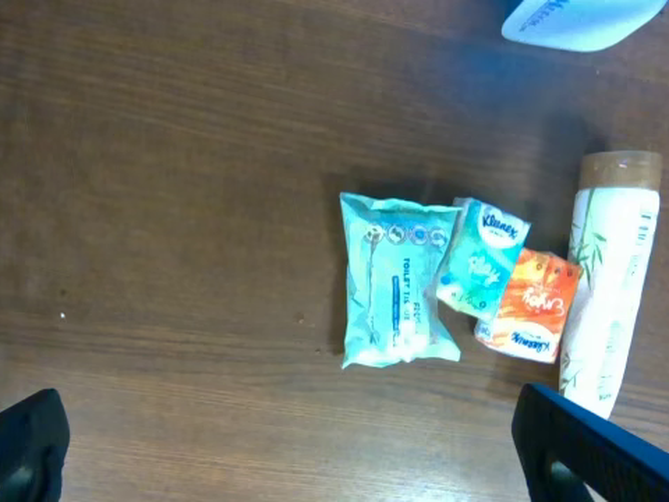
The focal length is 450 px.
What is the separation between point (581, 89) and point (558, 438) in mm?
359

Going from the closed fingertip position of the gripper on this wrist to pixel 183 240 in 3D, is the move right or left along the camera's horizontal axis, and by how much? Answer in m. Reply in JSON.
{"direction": "left", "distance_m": 0.098}

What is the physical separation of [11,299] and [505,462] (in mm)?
387

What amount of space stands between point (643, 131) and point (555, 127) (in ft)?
0.248

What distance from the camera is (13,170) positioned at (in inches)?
11.32

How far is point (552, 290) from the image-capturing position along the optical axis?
0.337 m

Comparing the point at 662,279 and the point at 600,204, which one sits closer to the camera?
the point at 600,204

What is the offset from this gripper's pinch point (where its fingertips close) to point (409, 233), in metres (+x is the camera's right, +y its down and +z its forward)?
(0.059, -0.046, 0.217)

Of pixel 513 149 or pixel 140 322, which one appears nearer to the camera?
pixel 140 322

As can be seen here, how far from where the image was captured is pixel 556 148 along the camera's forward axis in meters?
0.365

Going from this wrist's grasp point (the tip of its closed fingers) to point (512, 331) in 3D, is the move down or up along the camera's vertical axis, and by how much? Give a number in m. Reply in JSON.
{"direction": "down", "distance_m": 0.024}

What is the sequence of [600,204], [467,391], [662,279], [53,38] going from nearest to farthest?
[53,38]
[600,204]
[467,391]
[662,279]

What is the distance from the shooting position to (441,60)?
345mm

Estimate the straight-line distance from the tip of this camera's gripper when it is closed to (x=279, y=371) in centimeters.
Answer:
24.2

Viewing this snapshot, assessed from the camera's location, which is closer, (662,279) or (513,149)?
(513,149)

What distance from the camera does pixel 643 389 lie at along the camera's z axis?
38.7 cm

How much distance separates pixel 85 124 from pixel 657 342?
470mm

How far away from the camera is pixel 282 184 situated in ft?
1.064

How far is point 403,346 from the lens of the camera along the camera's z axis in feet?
1.042

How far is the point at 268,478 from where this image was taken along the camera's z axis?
0.330m

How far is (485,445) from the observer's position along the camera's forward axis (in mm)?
362

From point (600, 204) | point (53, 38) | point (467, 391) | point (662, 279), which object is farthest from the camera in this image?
point (662, 279)

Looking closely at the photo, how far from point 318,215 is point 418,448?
19.4cm

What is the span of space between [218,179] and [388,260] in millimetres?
131

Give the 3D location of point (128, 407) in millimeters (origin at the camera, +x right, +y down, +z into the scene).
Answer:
(-146, 111, 308)

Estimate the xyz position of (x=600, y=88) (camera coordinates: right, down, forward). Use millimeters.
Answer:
(206, -127, 371)

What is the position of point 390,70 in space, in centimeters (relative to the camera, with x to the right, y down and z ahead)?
(4.1, -13.3, 33.8)
